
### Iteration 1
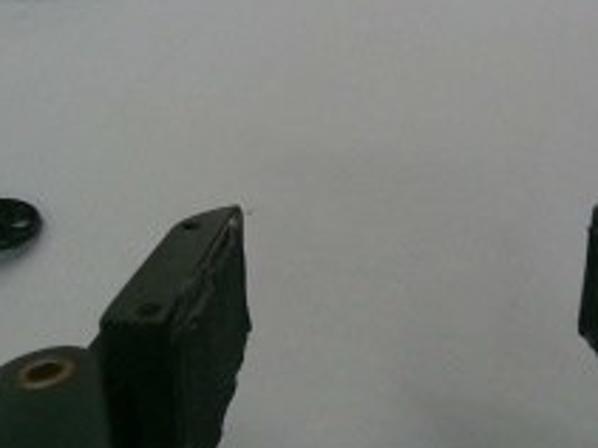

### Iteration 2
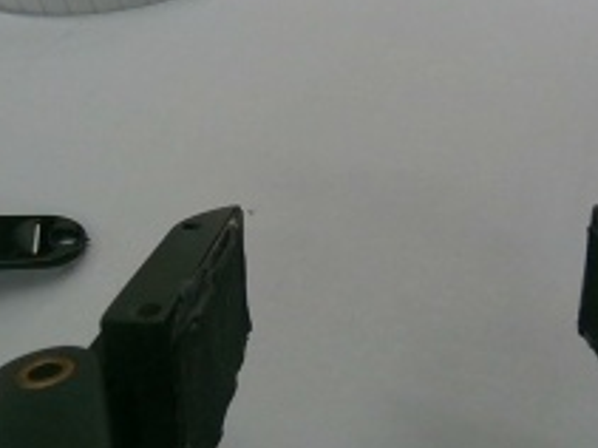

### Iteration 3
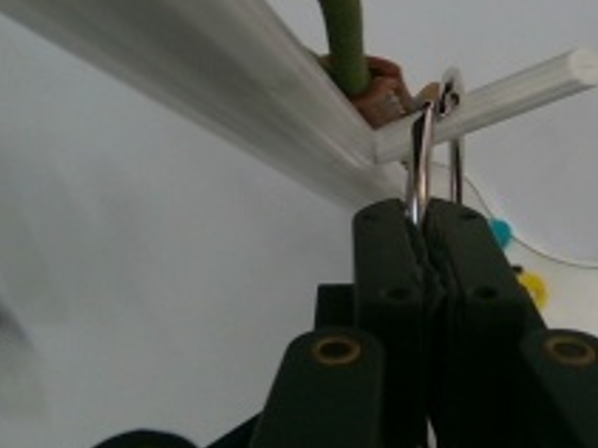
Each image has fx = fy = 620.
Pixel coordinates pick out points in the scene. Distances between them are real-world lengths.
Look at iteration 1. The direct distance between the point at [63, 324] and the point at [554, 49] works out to 0.174 meters.
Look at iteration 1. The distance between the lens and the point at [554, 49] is 0.202 meters.
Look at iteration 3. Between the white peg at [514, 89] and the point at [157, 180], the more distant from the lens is the point at [157, 180].
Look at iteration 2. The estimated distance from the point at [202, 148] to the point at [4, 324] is 0.075 meters.
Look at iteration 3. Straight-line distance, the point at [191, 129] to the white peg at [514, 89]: 0.230 meters.
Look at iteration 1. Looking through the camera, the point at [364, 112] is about 0.194 meters away.
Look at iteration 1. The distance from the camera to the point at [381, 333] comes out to 0.150 meters.
